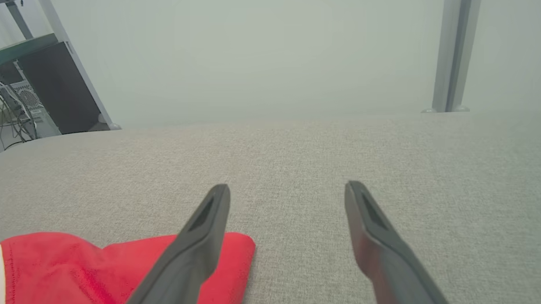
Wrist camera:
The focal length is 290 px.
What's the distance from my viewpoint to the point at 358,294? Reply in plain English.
From where the picture was taken, the point at 358,294 is about 184 mm away.
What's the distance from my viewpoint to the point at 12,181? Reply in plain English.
From where the picture was taken, the point at 12,181 is about 428 mm away.
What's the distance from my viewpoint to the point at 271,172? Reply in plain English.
From where the picture was taken, the point at 271,172 is about 316 mm away.
